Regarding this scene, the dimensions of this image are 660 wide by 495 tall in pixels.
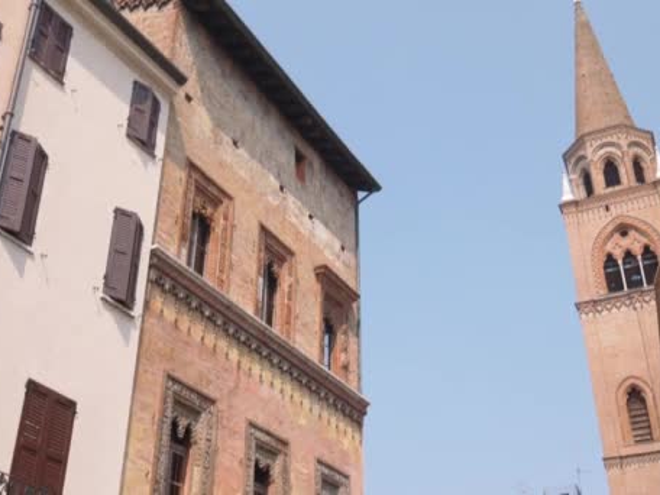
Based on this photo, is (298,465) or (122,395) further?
(298,465)

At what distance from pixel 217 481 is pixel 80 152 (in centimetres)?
509

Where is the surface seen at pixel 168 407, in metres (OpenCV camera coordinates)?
(-2.24, 2.22, 11.67)

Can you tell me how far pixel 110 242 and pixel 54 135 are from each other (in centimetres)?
158

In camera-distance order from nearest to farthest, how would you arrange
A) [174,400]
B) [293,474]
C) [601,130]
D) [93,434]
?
[93,434] → [174,400] → [293,474] → [601,130]

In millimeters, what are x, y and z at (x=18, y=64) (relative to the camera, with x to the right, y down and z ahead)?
(-3816, -2240, 10346)

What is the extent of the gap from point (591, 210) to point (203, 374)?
32.7 meters

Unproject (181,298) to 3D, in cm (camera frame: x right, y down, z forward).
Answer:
(-222, 77, 1258)

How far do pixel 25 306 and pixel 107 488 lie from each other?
96.3 inches

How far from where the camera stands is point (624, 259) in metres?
39.8

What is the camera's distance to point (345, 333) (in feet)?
57.8

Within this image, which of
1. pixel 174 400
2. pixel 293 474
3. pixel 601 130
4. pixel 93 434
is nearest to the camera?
pixel 93 434

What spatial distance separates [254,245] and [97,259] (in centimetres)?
440

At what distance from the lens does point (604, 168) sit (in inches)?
1703

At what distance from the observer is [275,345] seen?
14626mm

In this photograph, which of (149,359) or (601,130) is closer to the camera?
(149,359)

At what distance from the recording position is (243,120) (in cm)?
1596

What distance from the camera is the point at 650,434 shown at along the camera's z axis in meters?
34.6

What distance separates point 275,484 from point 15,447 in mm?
5747

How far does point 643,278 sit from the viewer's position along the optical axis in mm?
38651

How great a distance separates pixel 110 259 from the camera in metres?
11.2

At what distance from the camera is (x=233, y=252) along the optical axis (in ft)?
47.0
